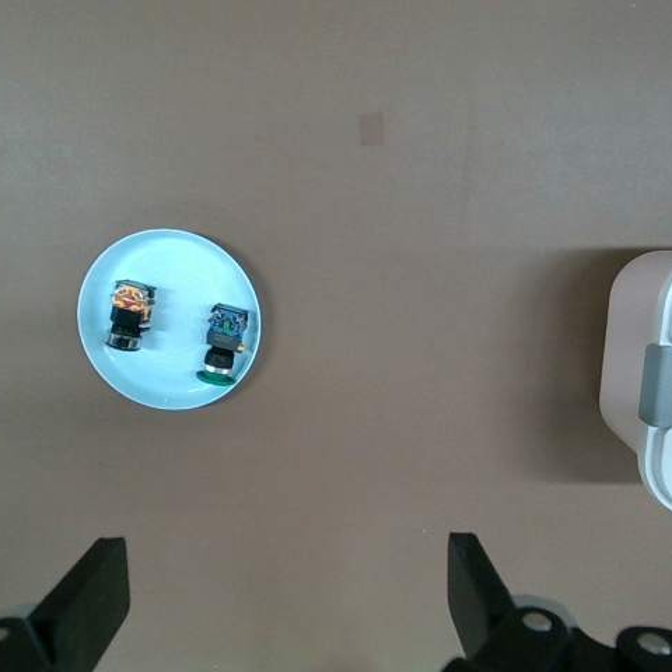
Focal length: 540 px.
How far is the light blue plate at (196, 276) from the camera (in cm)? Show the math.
Physical size ≈ 18.4 cm
Opposite edges: (107, 381), (231, 258)
Apparent size = √((231 − 107)² + (381 − 258)²) = 175 px
Distance = focal length × physical size ÷ apparent size = 540 × 18.4 ÷ 175 = 56.8 cm
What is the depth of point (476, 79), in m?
0.511
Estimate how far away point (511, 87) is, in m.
0.513
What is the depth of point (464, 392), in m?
0.576
